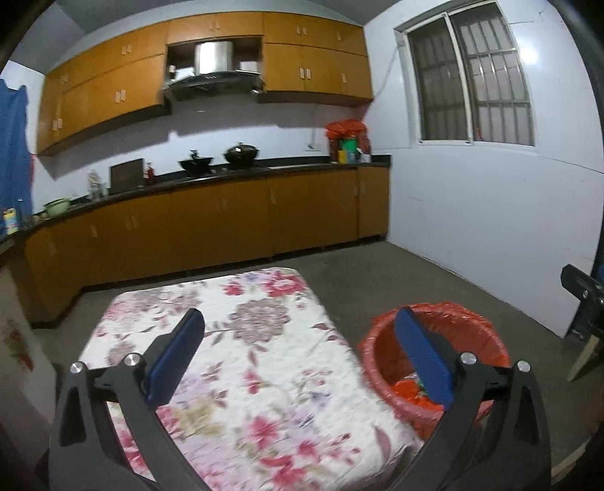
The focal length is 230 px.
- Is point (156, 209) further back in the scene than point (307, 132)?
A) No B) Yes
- A
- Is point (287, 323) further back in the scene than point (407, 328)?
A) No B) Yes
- B
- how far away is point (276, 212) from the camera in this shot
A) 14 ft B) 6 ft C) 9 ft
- B
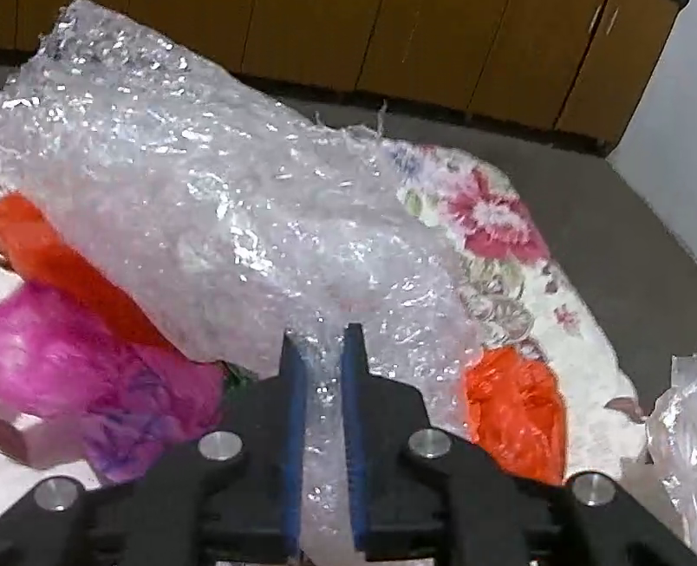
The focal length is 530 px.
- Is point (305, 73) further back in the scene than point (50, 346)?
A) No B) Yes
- B
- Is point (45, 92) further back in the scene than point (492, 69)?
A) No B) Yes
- A
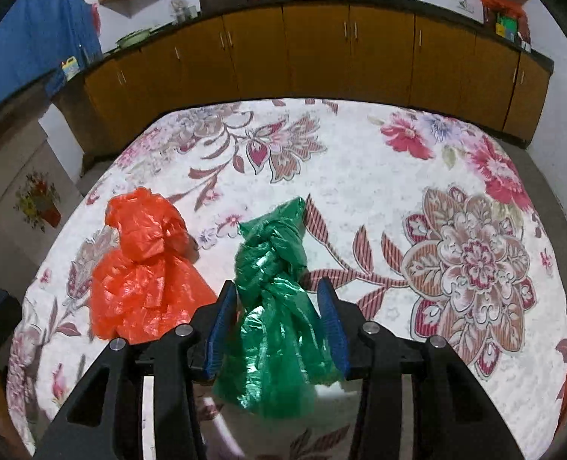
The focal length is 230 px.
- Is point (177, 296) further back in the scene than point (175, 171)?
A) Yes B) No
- B
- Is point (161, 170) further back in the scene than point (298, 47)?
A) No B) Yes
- A
